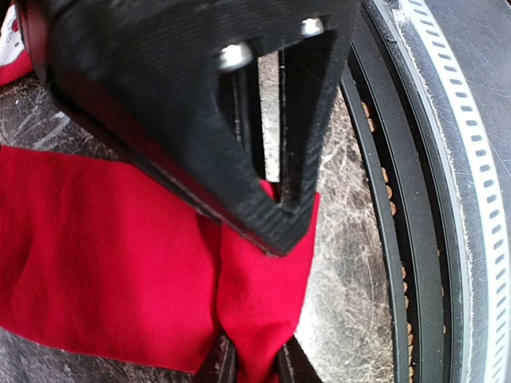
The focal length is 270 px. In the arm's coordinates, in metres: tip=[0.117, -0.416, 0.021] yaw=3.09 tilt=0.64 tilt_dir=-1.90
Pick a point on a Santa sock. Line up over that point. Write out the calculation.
Santa sock: pixel (116, 273)
Spot straight below the gripper: (254, 335)
Offset right in the picture ≈ -0.051 m
Offset up in the picture ≈ 0.022 m
Picture right, in the arm's axes = (cos(yaw), sin(yaw)) = (cos(3.09), sin(3.09)) = (-0.999, 0.052)
Picture up, in the arm's axes = (-sin(yaw), cos(yaw)) = (-0.052, -0.999)
Move = offset right × picture right + offset up × picture up = -0.051 × (-0.999, 0.052) + 0.022 × (-0.052, -0.999) = (0.050, -0.025) m
Goal = tip + move = (0.117, -0.416) + (0.050, -0.025) = (0.167, -0.441) m
Distance to move = √(0.050² + (-0.025)²) = 0.056 m
Lined up before moving (within 0.02 m)? 0.056 ≥ 0.02, so no
